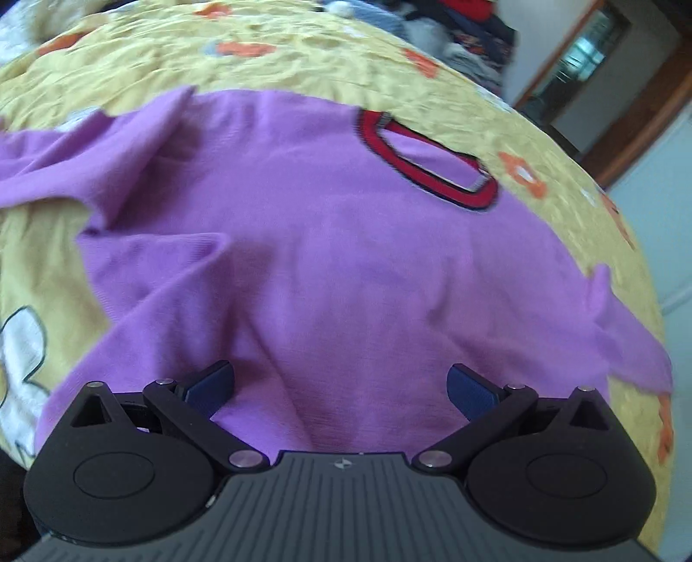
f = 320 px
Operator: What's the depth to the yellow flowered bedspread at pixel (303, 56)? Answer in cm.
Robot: 35cm
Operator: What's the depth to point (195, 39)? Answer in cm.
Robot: 30cm
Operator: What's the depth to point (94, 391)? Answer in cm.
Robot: 7cm
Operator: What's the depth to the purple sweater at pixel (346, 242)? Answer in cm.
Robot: 22cm
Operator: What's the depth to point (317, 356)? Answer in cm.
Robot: 17cm
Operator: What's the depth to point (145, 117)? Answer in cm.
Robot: 18cm
